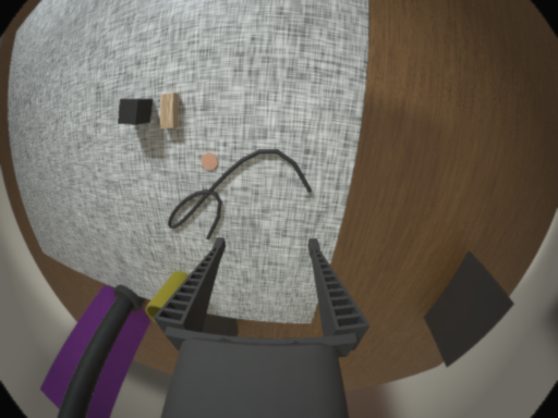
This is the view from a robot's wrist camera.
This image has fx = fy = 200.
What's the range from the camera to the block at pixel (169, 110), in inches?
Answer:
8
Can you tell me whether the surface at (289, 332) or the cube at pixel (134, 111) is closer to the camera?
Answer:
cube at pixel (134, 111)
how far away is the coin at pixel (209, 161) from the camera in this shot
Report lengths in inches.
Answer:
10
How distant is the cube at pixel (134, 111) from the surface at (421, 148), in inches?
Answer:
47
